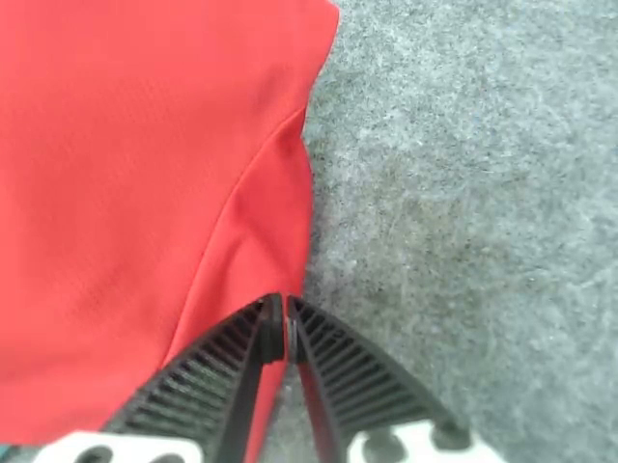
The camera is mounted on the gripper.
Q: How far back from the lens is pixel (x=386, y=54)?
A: 21.2 cm
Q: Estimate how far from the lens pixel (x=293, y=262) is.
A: 15.6 cm
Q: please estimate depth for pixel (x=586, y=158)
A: 19.6 cm
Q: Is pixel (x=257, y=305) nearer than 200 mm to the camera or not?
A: yes
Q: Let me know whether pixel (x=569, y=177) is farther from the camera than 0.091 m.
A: yes
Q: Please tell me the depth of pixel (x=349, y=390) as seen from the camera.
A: 8.9 cm
